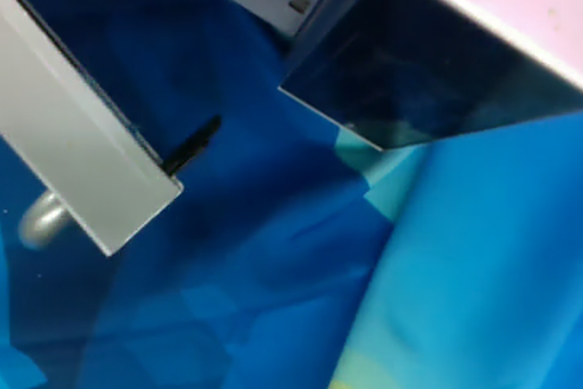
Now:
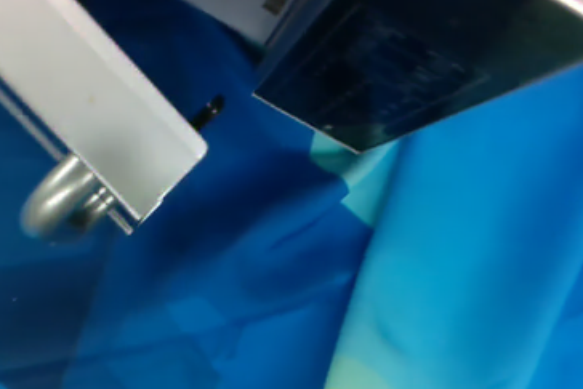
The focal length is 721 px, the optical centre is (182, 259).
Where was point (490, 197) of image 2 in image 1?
[515, 200]
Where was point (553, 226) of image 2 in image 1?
[577, 233]
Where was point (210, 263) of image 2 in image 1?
[228, 251]
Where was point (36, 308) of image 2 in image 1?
[59, 285]
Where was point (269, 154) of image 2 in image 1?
[293, 147]
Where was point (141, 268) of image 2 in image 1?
[161, 252]
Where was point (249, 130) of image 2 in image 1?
[274, 122]
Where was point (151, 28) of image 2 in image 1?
[183, 17]
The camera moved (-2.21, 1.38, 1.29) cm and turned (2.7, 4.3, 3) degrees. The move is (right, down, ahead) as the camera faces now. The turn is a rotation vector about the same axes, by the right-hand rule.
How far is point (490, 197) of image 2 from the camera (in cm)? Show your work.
In image 1: (515, 200)
Lens distortion: small
Corrected for the turn = (515, 200) rotated by (-2.7, -4.3, -3) degrees = (448, 220)
Disparity in x = 448 - 490 = -42 px
Pixels from centre = 448 - 182 = 266 px
Depth = (focal length × move right - pixels from centre × move ahead) / disparity = (721 × (-2.21) - 266 × 1.29) / (-42) = (-1593.41 - 343.14) / (-42) = -1936.55 / (-42) = 46.1 cm
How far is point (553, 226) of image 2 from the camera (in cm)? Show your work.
In image 1: (577, 233)
Lens distortion: small
Corrected for the turn = (577, 233) rotated by (-2.7, -4.3, -3) degrees = (508, 249)
Disparity in x = 508 - 553 = -45 px
Pixels from centre = 508 - 182 = 326 px
Depth = (focal length × move right - pixels from centre × move ahead) / disparity = (721 × (-2.21) - 326 × 1.29) / (-45) = (-1593.41 - 420.54) / (-45) = -2013.95 / (-45) = 44.8 cm
